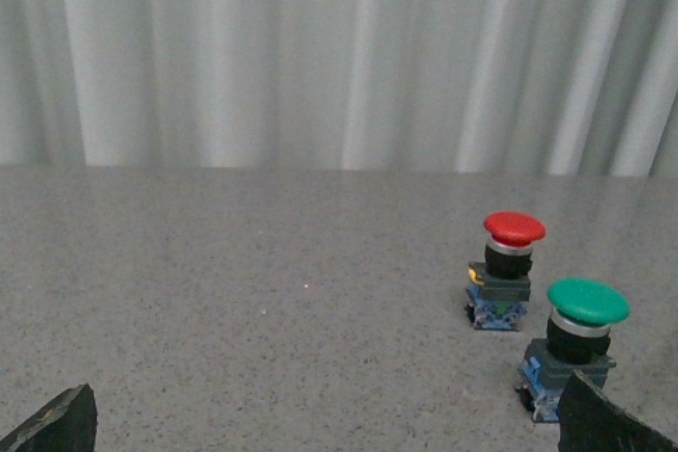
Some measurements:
The side offset from the fingertips to the green-capped button at (586, 301) works out to 15.6 centimetres right.
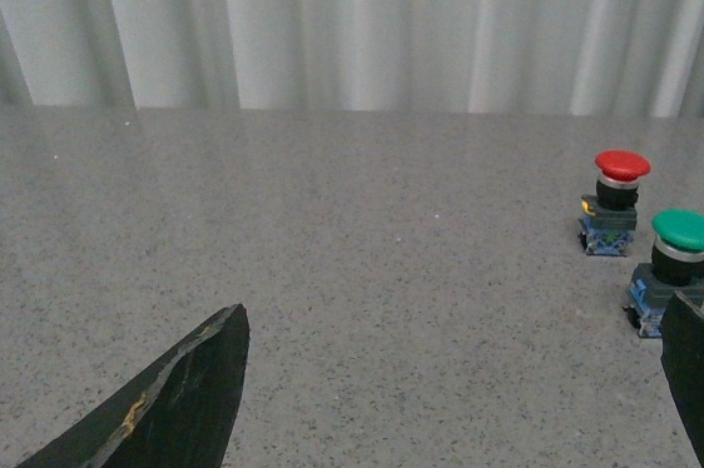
The side offset from the fingertips to the red-capped button at (621, 165) works out to 15.0 centimetres right.
